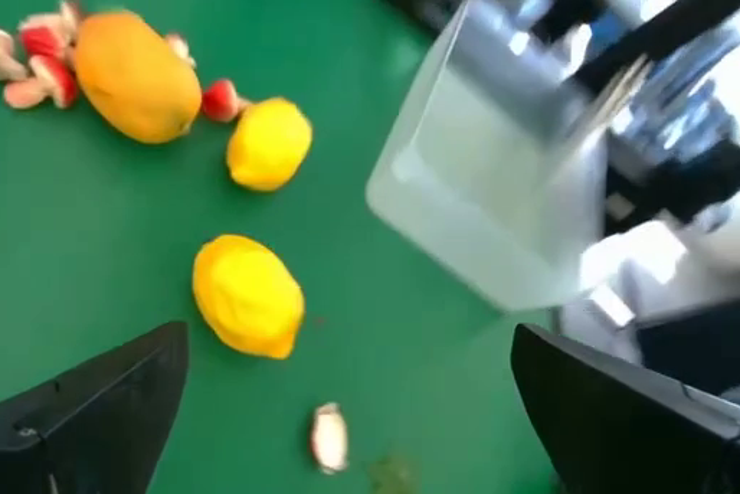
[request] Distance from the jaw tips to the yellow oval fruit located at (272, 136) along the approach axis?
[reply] 19 cm
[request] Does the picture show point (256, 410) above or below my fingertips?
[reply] below
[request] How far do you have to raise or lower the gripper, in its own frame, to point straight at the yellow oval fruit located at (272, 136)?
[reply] 3 cm up
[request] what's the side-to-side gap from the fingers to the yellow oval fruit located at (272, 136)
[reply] 3 cm left
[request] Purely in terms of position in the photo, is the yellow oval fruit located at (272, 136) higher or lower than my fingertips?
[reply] higher
